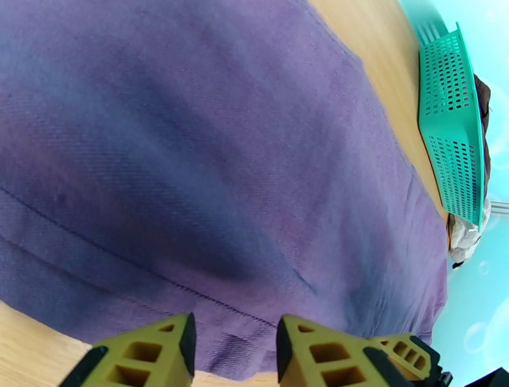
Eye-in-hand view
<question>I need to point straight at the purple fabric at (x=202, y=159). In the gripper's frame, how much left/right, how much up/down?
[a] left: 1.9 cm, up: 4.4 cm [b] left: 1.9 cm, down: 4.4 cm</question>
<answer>a</answer>
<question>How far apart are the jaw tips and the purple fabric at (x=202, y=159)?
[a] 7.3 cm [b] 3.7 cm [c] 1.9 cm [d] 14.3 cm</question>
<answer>a</answer>
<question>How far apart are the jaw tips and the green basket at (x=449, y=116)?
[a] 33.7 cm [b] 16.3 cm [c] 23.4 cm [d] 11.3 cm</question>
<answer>a</answer>
